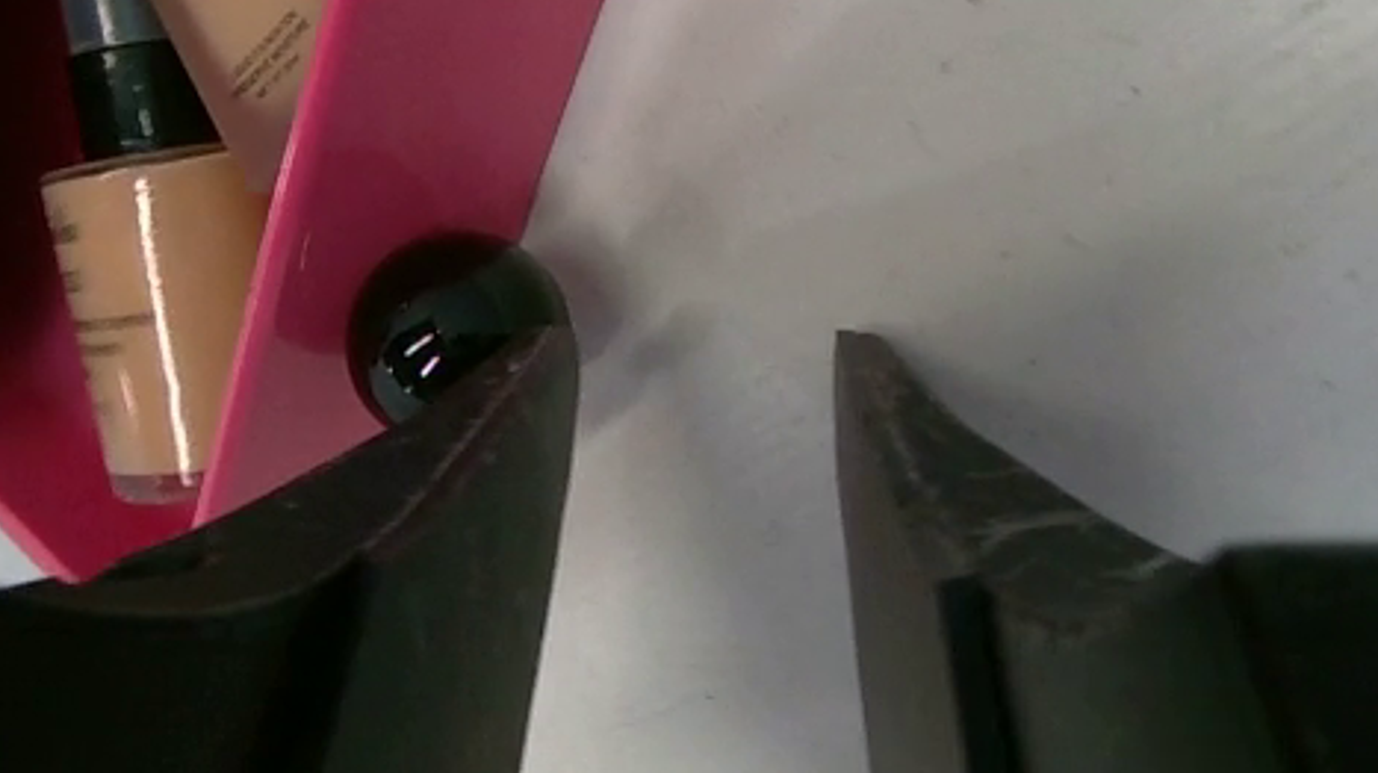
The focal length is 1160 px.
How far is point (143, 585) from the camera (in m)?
0.067
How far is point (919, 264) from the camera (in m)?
0.146
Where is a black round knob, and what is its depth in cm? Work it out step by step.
Location: (447, 302)
Edges: (353, 365), (530, 259)
Apparent span = sqrt((530 - 353)^2 + (365 - 259)^2) = 206 px
Real span: about 2.6 cm
Distance = focal length * real span / apparent span = 1160 * 2.6 / 206 = 14.6 cm
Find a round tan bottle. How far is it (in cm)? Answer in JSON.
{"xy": [157, 222], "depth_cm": 17.0}
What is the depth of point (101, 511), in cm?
20.9
